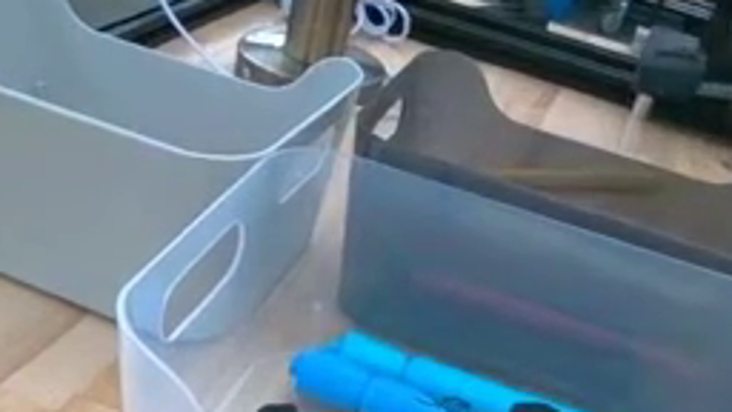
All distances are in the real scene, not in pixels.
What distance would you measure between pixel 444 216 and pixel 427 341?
2.09 inches

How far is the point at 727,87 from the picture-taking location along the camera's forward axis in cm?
51.7

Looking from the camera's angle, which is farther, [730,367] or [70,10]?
[70,10]

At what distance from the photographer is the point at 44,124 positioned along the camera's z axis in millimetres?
307

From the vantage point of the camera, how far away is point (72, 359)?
319mm

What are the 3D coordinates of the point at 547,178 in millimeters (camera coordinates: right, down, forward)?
(86, -12, 449)

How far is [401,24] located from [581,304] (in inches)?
17.85

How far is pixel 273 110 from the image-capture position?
431 mm

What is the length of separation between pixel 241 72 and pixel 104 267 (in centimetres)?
28.0

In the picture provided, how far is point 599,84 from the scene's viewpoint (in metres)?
0.744

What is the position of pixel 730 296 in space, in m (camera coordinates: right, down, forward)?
(0.122, 0.031, 0.312)

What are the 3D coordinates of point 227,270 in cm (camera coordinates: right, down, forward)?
(-4.7, 2.2, 31.2)

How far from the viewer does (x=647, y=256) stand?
12.44 inches

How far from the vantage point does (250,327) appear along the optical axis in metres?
0.348

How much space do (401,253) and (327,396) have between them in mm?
62

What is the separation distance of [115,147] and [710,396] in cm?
22.4

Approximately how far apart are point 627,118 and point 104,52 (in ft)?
1.339

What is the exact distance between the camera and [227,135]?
44.2 cm

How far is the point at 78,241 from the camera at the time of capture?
330 millimetres
